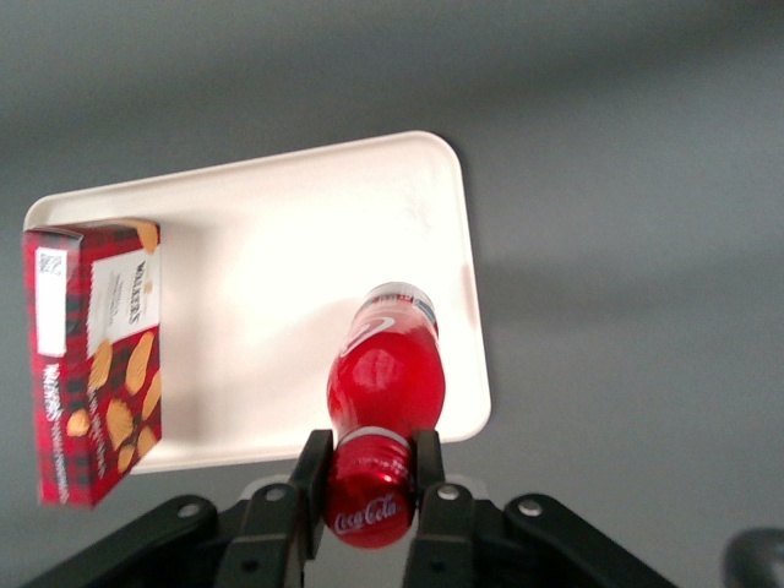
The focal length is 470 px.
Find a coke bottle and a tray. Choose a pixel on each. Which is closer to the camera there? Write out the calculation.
Coke bottle: at (384, 368), depth ≈ 16.9 cm
Tray: at (270, 233), depth ≈ 39.2 cm
Depths: 16.9 < 39.2
Closer to the camera: coke bottle
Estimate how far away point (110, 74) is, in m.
0.374
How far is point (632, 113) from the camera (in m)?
0.358
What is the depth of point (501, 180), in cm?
37.4
